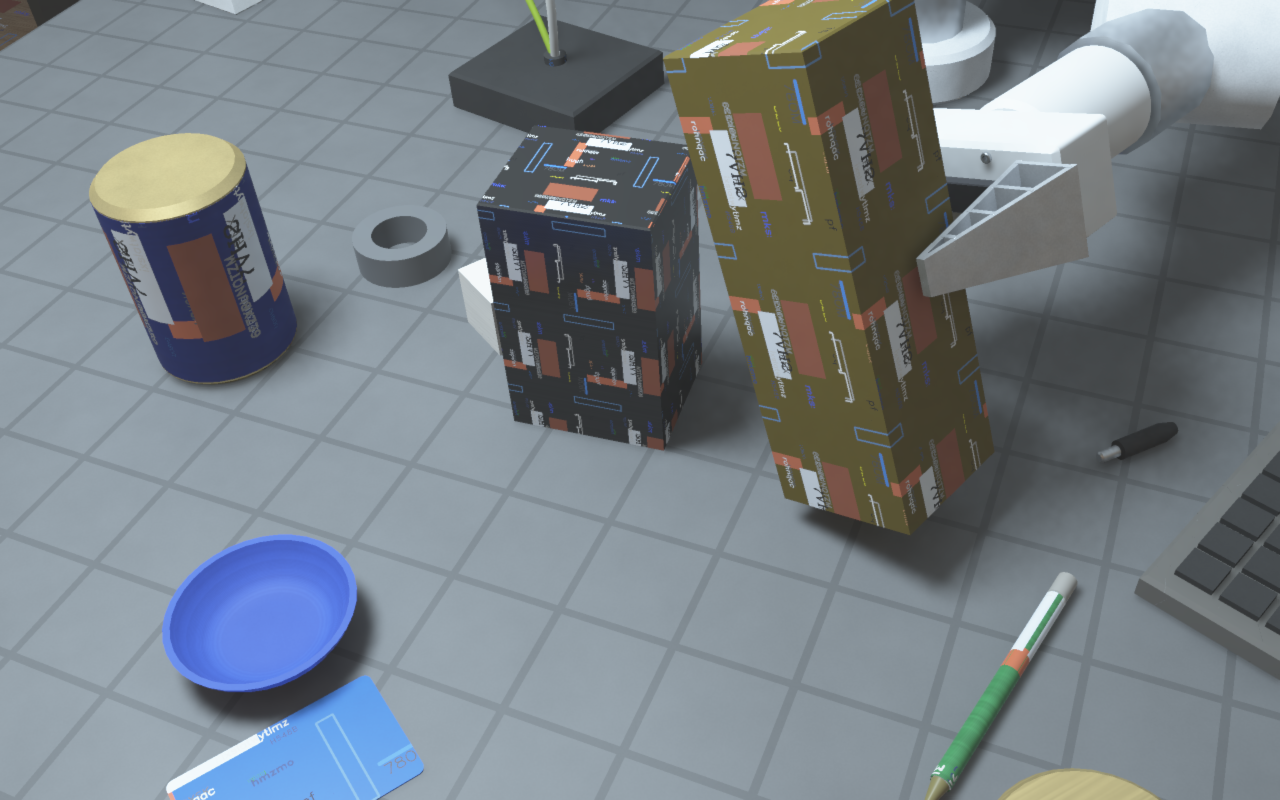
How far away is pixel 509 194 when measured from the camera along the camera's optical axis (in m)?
0.526

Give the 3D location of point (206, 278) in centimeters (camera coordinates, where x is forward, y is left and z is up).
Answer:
(59.6, 20.9, 5.9)

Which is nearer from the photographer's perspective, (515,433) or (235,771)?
(235,771)

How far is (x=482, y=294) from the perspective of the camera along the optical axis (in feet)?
2.066

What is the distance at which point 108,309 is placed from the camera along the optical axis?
0.696 metres

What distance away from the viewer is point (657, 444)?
58.8 centimetres

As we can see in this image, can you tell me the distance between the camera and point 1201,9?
0.574 meters

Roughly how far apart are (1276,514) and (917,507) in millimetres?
159

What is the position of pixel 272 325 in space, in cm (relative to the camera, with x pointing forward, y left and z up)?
(63.9, 19.0, 3.9)

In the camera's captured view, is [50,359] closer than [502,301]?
No

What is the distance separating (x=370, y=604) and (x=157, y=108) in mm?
489

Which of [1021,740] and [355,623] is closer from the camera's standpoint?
[1021,740]

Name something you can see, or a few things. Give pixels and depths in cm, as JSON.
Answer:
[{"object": "box", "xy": [596, 282], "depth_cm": 53.1}, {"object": "card", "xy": [313, 755], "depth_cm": 48.1}]

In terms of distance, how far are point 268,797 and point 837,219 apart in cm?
30.3

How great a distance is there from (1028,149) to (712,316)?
21.3cm

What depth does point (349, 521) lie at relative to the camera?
56.9cm

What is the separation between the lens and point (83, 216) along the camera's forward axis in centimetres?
76.6

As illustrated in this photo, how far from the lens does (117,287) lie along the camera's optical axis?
0.711m
